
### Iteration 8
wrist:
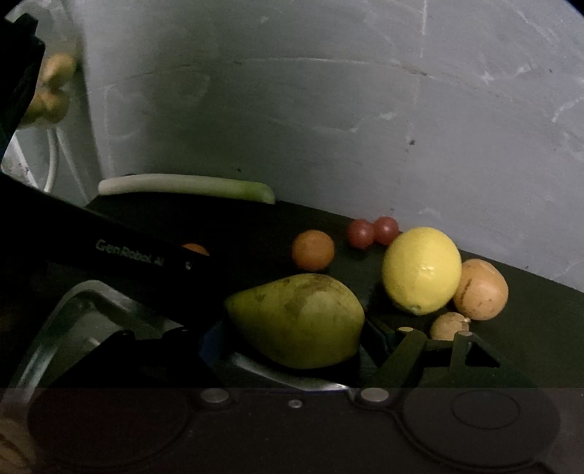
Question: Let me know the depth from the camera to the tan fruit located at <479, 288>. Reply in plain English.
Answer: Depth: 14.0 centimetres.


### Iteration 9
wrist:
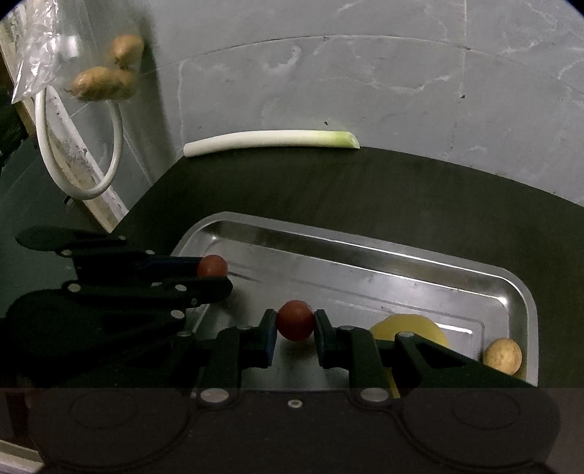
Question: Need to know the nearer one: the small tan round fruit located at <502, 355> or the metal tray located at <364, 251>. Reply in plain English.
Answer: Closer: the small tan round fruit

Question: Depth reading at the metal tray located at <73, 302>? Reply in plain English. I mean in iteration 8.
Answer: I'd say 16.4 centimetres.

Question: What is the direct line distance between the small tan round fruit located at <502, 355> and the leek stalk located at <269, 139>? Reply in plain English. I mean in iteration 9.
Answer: roughly 32.0 centimetres

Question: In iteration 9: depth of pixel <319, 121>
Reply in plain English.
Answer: Pixel <319, 121> sits about 29.5 centimetres away.

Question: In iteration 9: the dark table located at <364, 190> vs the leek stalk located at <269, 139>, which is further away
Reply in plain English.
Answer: The leek stalk, it's more distant.

